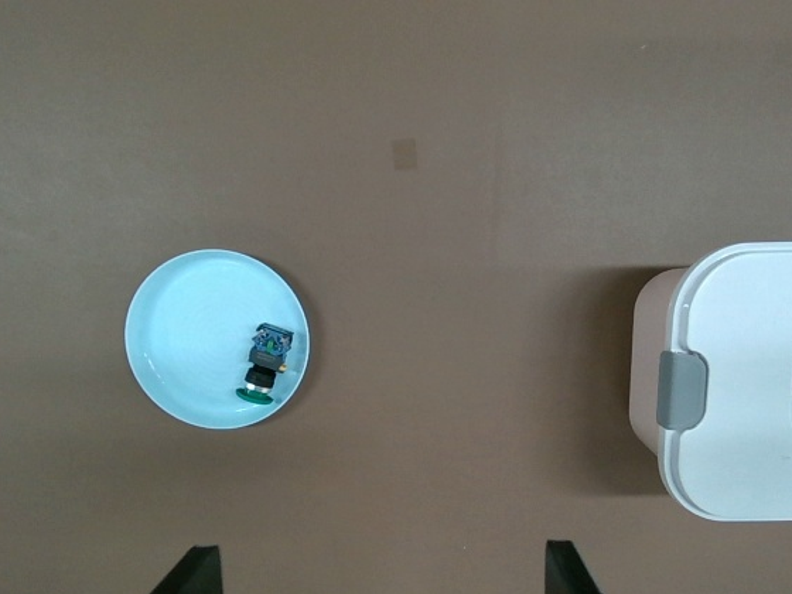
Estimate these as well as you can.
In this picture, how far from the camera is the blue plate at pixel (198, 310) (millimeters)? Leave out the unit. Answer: 566
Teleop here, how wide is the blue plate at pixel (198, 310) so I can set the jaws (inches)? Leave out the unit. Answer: 7.3
